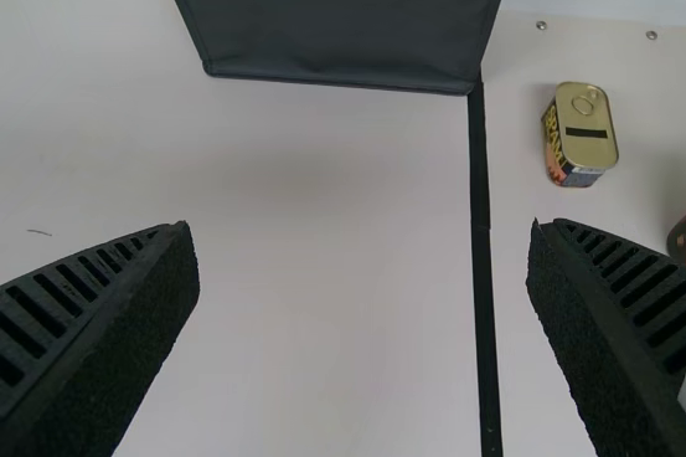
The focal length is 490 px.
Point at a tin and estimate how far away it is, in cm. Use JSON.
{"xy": [577, 119], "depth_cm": 48.3}
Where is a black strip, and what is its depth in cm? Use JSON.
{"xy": [478, 153], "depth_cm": 51.1}
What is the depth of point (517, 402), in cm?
40.9
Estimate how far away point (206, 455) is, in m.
0.376
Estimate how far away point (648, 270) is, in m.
0.088
